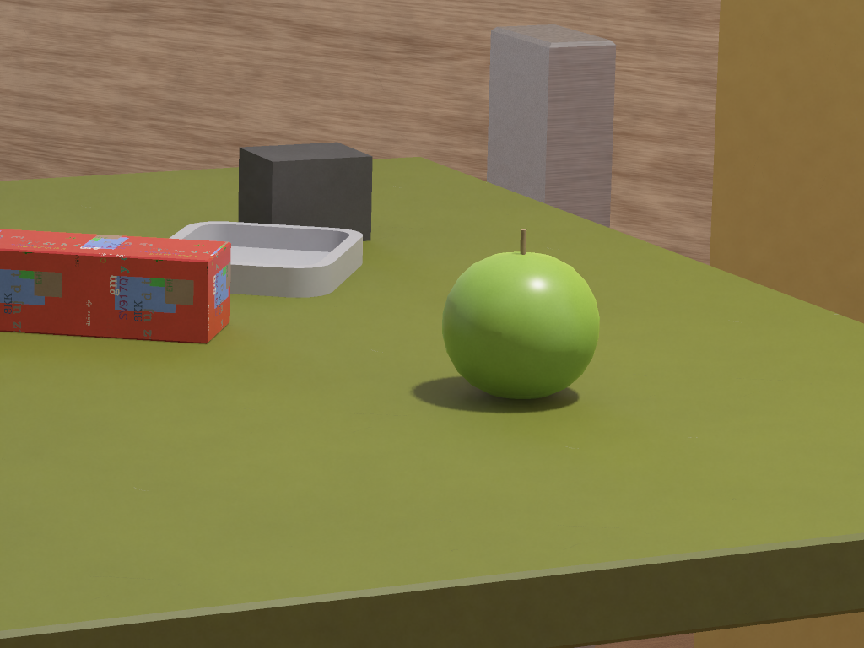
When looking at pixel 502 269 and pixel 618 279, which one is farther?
pixel 618 279

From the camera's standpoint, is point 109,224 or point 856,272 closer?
point 109,224

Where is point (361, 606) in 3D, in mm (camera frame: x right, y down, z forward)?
(-24, 95, 1227)

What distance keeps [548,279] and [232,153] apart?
3.114m

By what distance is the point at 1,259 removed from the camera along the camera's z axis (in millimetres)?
1597

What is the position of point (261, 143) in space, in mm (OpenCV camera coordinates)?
(-214, -227, 4547)

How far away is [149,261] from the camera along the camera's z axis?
5.204ft

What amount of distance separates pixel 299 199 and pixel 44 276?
0.791ft

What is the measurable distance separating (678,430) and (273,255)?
36.9 cm

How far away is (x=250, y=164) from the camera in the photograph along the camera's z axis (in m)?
1.825

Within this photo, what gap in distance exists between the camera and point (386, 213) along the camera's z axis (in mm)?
1903

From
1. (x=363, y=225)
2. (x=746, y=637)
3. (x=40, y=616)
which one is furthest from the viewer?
(x=746, y=637)

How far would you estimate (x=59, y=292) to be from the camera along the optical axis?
1.596 meters

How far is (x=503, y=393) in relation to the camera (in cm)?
149.0

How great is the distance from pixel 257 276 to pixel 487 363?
24.0 centimetres

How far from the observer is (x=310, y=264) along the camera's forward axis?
5.749 ft

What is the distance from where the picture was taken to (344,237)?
177.7cm
